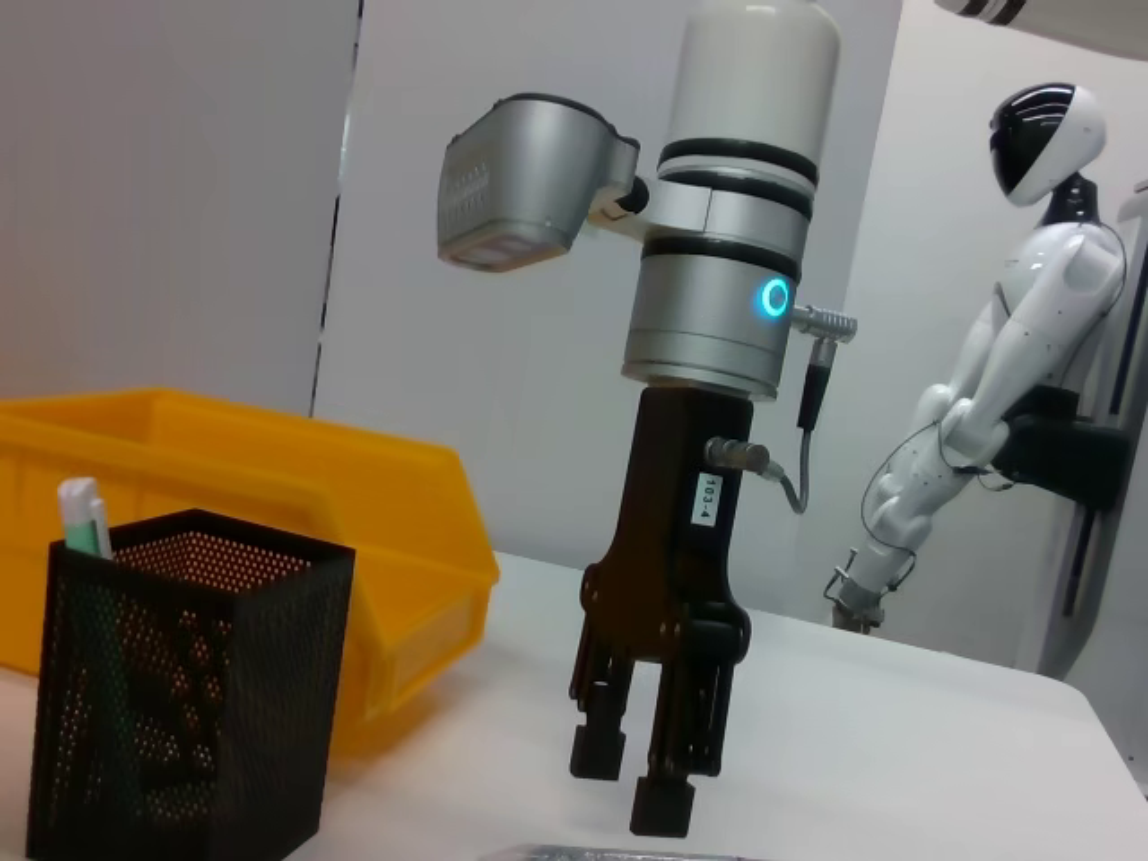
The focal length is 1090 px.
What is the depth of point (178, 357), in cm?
87.8
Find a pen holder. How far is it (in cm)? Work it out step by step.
Pixel: (192, 650)
Edges: (39, 679), (334, 703)
Apparent size = sqrt((334 - 39)^2 + (703 - 679)^2) = 296 px
True size ≈ 9.7 cm
Distance = focal length * true size / apparent size = 1090 * 9.7 / 296 = 35.7 cm
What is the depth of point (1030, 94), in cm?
187.4
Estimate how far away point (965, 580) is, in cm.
244.3
